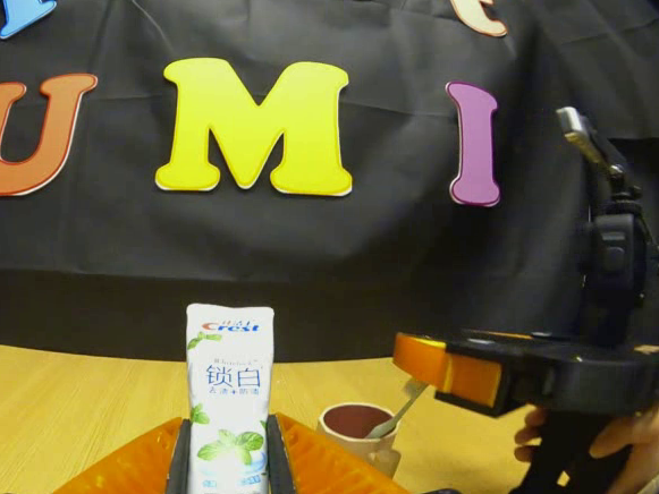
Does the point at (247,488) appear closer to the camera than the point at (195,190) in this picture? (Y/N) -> Y
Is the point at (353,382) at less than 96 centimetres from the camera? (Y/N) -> Y
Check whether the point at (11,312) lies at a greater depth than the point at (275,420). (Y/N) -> Y
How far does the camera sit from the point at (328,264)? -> 64.6 centimetres
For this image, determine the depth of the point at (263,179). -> 61.2 centimetres
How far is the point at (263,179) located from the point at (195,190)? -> 11.9 centimetres
